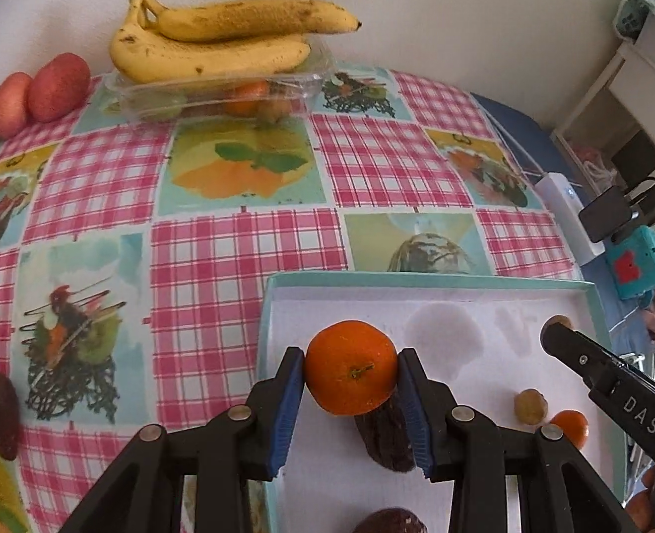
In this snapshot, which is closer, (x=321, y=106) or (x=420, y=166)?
(x=420, y=166)

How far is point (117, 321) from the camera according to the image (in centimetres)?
14.6

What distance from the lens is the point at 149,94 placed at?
0.561 feet

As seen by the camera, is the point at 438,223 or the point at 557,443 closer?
the point at 557,443

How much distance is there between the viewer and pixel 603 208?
22.4 cm

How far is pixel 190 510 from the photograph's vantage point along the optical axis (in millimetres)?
110

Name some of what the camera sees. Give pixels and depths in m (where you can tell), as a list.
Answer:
- white tray (595, 318): 0.203 m
- clear plastic box (223, 94)
- checked tablecloth (243, 243): 0.181 m
- bananas (223, 39): 0.198 m

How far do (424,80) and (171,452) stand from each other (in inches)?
17.75

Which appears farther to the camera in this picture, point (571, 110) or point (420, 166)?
point (571, 110)

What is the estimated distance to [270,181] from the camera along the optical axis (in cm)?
20.6

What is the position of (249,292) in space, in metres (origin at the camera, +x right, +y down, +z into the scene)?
(-0.045, 0.015, 0.172)

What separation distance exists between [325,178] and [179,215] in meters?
0.11

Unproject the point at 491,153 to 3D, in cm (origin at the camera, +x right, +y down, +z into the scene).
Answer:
(19.4, -13.7, 30.9)

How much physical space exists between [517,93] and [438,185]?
36.2 centimetres

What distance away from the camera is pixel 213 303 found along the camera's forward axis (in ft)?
0.54

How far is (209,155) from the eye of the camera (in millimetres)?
208

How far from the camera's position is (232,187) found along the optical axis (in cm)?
19.7

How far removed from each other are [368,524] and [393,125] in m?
0.33
